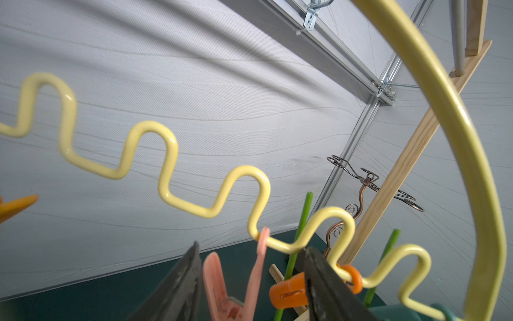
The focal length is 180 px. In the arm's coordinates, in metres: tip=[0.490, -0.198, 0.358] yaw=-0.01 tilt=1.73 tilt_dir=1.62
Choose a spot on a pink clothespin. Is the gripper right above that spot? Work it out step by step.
Pink clothespin: pixel (227, 303)
Spot straight below the gripper: (254, 257)
Error right in the picture ≈ -0.007 m
Error up in the picture ≈ -0.008 m
Picture right, in the arm's axes = (cos(yaw), sin(yaw)) = (cos(-0.01), sin(-0.01)) = (1.000, -0.010)
Picture up, in the arm's axes = (-sin(yaw), cos(yaw)) = (0.010, 1.000)
Move = error right · picture right + error up · picture up = -0.007 · (1.000, -0.010) + (-0.008) · (0.010, 1.000) = (-0.007, -0.008) m
Goal = tip + move = (0.490, -0.198) + (-0.007, -0.008) = (0.483, -0.206) m
Length of the move = √((-0.007)² + (-0.008)²) = 0.011 m
Lined up (within 0.02 m)? 0.011 < 0.02, so yes
